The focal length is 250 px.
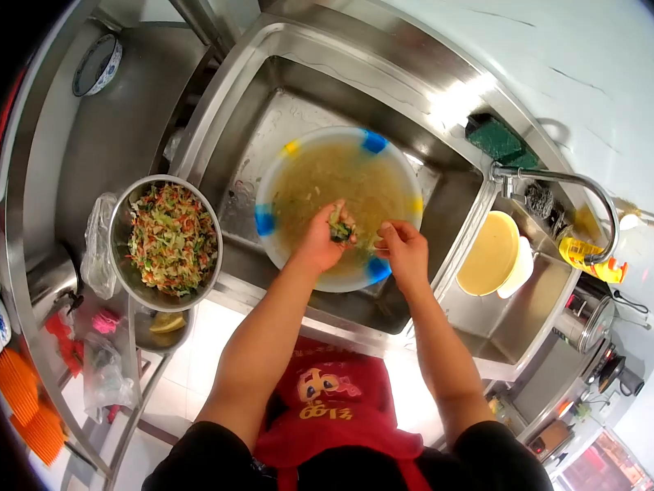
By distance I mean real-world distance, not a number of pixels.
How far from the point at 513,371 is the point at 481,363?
7.47 inches

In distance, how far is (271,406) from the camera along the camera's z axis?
423 millimetres

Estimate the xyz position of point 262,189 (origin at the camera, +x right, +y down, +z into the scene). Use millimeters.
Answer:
(-135, -117, 506)

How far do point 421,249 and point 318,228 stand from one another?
0.170 metres

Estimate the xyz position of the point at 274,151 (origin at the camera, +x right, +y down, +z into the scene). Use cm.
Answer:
(-13.3, -23.3, 58.5)

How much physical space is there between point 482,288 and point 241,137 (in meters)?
0.830

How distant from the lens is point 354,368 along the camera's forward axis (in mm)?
529

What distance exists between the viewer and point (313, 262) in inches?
15.54

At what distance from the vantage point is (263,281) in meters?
0.533

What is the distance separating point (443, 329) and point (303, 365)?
0.338 meters

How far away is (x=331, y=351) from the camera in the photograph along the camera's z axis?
596 millimetres

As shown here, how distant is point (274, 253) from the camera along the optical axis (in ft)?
1.779

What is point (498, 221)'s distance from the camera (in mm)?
567

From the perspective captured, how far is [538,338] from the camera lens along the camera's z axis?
59.3 centimetres

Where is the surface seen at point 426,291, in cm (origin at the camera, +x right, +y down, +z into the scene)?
(15.7, 7.3, 37.1)

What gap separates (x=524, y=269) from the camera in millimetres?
669
